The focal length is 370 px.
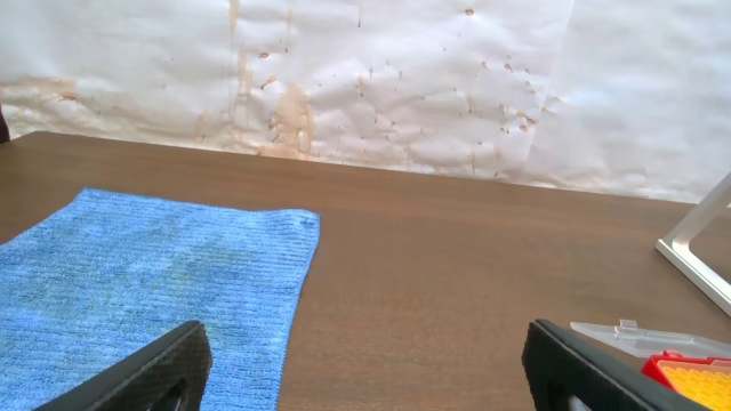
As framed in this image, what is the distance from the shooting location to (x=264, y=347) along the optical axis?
0.945ft

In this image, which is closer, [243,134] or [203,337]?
[203,337]

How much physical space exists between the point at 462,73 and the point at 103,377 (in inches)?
22.53

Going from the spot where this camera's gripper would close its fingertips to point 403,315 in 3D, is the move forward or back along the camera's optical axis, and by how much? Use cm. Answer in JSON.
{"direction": "forward", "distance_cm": 24.3}

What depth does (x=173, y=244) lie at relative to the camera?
38.3cm

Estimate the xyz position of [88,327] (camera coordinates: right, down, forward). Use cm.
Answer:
(-20.9, 9.3, 28.5)

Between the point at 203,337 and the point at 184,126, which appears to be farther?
the point at 184,126

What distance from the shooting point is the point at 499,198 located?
570 mm

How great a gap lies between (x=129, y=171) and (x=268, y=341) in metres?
0.37

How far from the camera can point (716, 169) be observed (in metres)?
0.61

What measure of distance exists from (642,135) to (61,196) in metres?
0.83

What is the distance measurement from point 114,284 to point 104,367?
0.292 ft

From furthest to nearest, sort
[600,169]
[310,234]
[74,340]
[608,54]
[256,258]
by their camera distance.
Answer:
[600,169] > [608,54] > [310,234] > [256,258] > [74,340]

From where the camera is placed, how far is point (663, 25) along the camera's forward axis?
51.9 cm

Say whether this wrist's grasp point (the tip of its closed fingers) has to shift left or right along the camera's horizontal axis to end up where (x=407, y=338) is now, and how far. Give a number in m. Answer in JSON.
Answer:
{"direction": "right", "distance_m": 0.042}

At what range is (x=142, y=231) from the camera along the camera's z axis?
396 mm

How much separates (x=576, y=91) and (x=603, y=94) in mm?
43

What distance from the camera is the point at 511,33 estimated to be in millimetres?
526

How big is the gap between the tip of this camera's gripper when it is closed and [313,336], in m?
0.23

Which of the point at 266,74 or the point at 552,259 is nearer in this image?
the point at 552,259

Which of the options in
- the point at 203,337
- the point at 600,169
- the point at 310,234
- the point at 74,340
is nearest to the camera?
the point at 203,337

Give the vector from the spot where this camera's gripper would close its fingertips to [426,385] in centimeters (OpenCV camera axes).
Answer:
(5.2, 9.9, 18.3)

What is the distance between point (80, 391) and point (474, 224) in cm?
47.7

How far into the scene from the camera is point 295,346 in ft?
0.97

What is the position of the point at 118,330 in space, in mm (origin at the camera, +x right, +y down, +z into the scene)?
(-186, 96, 286)

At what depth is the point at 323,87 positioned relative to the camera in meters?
0.56

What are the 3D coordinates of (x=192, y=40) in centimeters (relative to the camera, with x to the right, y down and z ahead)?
(-24.2, -24.4, 54.0)
